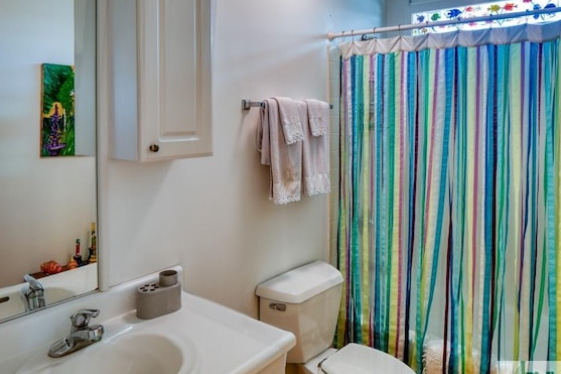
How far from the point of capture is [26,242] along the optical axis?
1.17 meters

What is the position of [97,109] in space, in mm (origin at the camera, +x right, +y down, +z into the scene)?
(-537, -227, 1290)

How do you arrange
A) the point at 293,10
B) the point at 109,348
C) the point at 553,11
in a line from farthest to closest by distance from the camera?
the point at 293,10, the point at 553,11, the point at 109,348

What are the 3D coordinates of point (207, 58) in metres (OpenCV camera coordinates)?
(-0.22, -0.39, 1.35)

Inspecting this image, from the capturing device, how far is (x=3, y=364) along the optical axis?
1.08 m

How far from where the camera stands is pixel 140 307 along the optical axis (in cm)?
133

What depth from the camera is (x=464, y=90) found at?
1.88 m

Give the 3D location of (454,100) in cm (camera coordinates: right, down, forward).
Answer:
(75, -37, 191)

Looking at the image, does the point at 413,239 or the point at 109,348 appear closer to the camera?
the point at 109,348

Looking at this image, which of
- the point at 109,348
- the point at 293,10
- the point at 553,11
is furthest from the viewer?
the point at 293,10

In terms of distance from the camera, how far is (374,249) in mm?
2204

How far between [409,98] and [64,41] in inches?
56.6

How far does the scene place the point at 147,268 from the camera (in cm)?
145

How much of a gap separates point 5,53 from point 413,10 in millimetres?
2285

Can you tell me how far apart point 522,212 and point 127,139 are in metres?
1.53

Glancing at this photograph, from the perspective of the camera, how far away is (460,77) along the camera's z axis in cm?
189

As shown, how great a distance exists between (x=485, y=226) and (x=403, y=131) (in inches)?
21.7

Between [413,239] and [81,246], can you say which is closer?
[81,246]

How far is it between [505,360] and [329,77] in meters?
1.55

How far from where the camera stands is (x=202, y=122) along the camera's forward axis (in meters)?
1.35

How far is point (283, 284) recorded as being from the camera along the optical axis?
1899 millimetres

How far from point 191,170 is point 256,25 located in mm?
683

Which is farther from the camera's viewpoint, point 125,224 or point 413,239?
point 413,239
